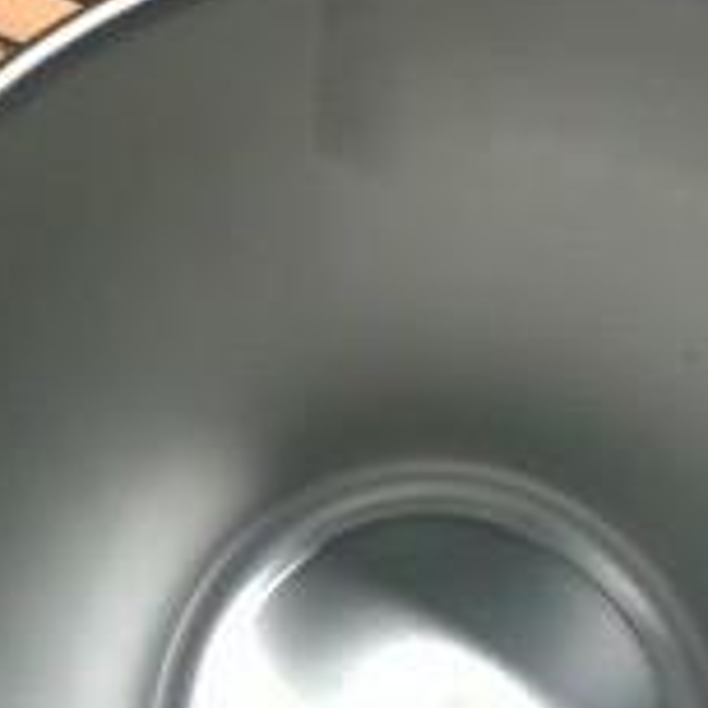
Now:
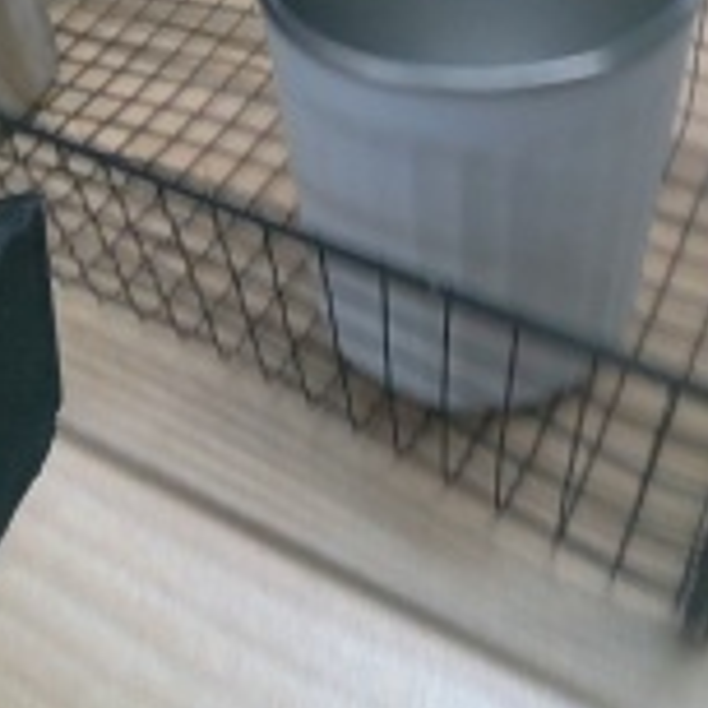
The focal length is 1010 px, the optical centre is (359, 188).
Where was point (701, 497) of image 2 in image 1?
out of view
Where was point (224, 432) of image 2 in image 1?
out of view
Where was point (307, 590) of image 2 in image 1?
out of view
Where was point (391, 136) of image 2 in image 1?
out of view
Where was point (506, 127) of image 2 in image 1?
out of view
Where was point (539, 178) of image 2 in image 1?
out of view
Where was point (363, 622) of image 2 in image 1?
out of view
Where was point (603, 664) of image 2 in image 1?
out of view
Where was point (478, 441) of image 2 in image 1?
out of view
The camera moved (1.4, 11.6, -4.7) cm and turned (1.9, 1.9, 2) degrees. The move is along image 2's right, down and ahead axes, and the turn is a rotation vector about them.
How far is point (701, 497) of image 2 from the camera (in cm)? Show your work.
In image 1: out of view, so can't triangulate
Depth: about 22.3 cm
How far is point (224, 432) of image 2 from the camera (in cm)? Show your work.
In image 1: out of view, so can't triangulate
Depth: about 24.3 cm
